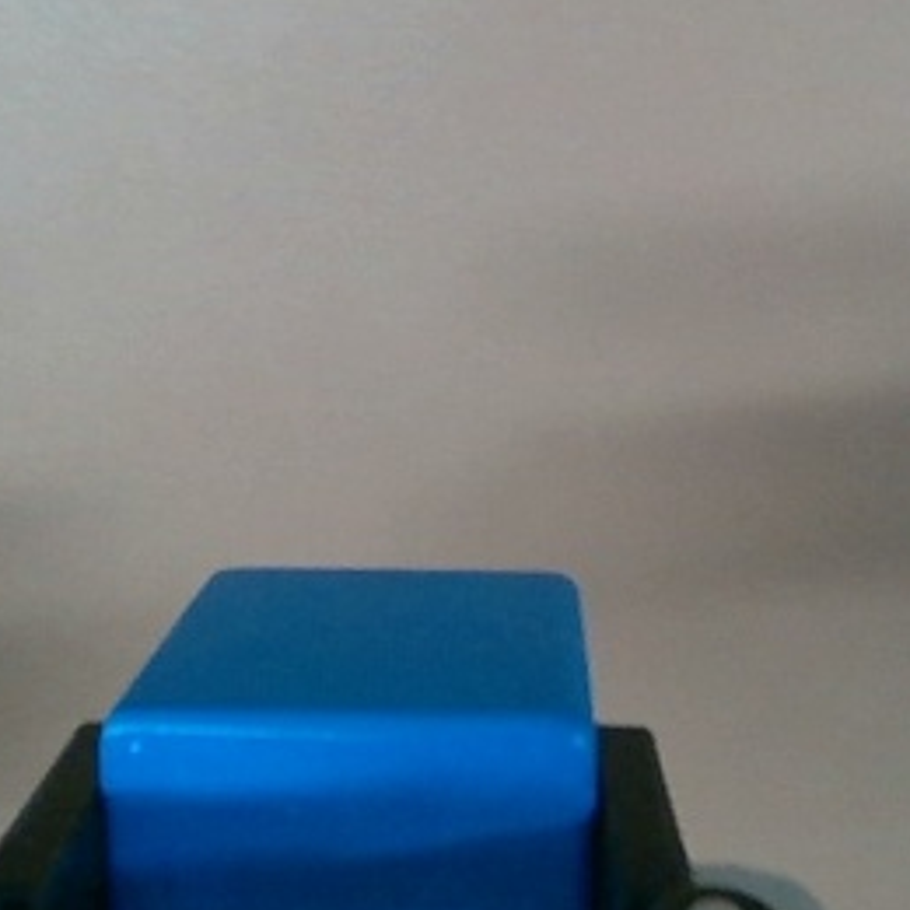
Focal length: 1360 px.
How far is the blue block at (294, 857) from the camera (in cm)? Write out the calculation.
Actual size ≈ 4.8 cm
Edge pixels: (110, 857), (586, 857)
Size in the image = 586 − 110 = 476 px
Depth = focal length × actual size ÷ size in the image = 1360 × 4.8 ÷ 476 = 13.7 cm
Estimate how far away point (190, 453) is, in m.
0.416
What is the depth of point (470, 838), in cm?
13.4
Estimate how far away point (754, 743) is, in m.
0.418
